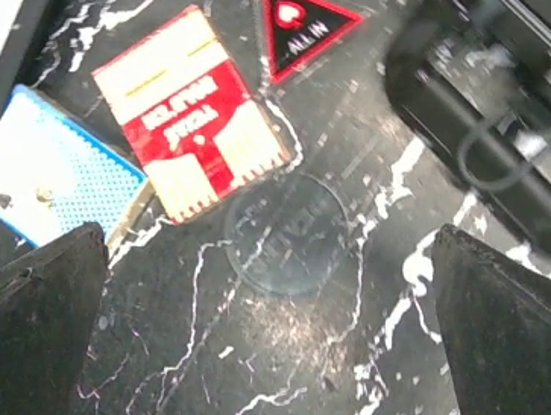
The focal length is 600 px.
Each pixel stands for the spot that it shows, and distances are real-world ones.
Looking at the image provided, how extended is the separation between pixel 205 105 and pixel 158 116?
25 mm

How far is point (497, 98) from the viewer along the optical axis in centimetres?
28.7

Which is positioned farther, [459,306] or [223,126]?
[223,126]

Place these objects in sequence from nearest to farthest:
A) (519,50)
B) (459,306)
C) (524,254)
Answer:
1. (459,306)
2. (519,50)
3. (524,254)

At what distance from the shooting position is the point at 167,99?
0.296 meters

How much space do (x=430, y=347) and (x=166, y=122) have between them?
171 millimetres

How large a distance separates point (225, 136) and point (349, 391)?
14.1 centimetres

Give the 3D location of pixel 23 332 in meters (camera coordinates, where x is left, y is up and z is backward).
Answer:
(0.043, -0.021, -0.103)

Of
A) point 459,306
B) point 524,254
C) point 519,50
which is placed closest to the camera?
point 459,306

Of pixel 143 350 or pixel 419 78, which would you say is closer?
pixel 419 78

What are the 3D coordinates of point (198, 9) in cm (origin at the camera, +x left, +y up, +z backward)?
(3.9, 10.0, -29.3)

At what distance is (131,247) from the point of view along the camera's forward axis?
1.060 ft

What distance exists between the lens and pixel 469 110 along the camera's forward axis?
0.880 ft

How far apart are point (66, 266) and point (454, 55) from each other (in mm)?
230

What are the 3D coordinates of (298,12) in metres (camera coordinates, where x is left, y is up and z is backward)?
(-0.012, 0.099, -0.297)

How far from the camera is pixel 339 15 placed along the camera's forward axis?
29.4cm

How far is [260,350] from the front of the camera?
0.311 metres

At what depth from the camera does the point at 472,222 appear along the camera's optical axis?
0.291m

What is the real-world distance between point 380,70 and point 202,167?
0.101m

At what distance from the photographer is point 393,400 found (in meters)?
0.300

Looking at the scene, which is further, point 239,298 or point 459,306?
point 239,298

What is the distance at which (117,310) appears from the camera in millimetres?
325

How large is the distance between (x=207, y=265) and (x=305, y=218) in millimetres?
58
